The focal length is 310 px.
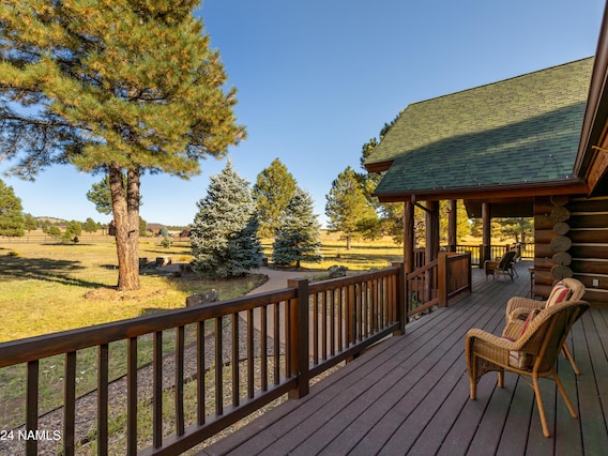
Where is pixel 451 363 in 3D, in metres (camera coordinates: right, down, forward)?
(1.51, 1.39, 3.16)

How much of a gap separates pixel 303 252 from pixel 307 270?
48.5 inches

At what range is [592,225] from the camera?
17.1 ft

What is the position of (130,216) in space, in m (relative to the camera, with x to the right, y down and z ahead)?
(-5.24, -0.34, 9.78)

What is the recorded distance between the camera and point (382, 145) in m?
9.29

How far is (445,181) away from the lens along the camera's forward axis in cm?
637

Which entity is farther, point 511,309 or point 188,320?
point 511,309

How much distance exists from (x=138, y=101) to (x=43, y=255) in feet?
62.6

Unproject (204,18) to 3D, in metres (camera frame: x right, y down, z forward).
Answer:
(-2.95, -6.28, 9.59)

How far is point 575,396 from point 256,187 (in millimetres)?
24992

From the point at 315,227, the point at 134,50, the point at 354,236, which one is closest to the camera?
the point at 134,50

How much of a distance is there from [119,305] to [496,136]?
399 inches

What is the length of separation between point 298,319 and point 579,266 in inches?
223

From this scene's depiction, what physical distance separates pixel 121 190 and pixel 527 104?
11252 millimetres

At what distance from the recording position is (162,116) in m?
8.13

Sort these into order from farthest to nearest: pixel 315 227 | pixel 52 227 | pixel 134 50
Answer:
pixel 52 227, pixel 315 227, pixel 134 50

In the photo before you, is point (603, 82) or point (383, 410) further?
point (383, 410)

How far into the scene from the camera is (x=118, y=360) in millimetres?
4981

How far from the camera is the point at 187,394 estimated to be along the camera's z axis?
12.4 ft

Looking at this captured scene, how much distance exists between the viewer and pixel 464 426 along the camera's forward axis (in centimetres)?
209

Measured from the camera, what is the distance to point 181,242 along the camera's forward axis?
45410 mm

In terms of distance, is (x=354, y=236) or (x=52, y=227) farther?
(x=52, y=227)

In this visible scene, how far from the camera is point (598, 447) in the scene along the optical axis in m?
1.83
